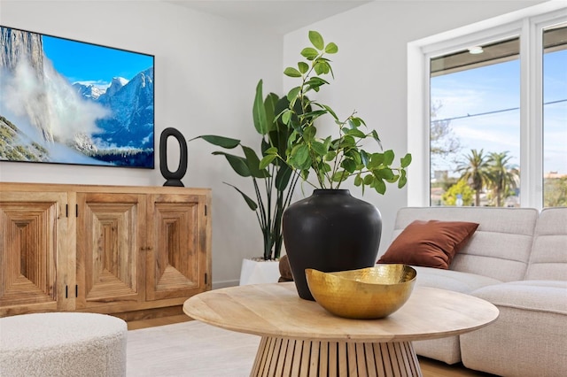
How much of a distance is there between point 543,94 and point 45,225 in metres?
3.05

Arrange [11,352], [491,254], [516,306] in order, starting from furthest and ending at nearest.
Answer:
1. [491,254]
2. [516,306]
3. [11,352]

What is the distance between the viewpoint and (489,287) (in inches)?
92.0

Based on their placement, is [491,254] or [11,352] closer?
[11,352]

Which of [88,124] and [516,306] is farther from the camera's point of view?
[88,124]

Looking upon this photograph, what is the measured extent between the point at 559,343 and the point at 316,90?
1332mm

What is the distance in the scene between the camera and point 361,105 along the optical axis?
4.11 metres

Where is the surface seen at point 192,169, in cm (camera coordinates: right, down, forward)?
(-72, -15, 416)

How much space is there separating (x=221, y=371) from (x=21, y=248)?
136 cm

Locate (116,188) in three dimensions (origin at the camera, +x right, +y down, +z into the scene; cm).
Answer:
(-103, 0, 324)

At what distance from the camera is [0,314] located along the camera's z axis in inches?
109

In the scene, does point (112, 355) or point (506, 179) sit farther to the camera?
point (506, 179)

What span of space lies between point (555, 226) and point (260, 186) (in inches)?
98.4

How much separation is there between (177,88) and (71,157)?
1.01 m

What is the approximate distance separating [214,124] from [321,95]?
3.06 feet

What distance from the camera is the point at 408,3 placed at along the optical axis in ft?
12.4

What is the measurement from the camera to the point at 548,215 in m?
2.71

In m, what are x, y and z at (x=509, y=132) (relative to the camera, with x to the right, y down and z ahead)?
(1.46, -0.36, 3.40)

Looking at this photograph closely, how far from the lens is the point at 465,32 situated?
3566mm

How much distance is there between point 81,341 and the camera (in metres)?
1.60

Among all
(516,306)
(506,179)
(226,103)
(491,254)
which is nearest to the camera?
(516,306)

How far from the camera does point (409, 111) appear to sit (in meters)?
3.81

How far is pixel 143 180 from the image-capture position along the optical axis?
12.7ft
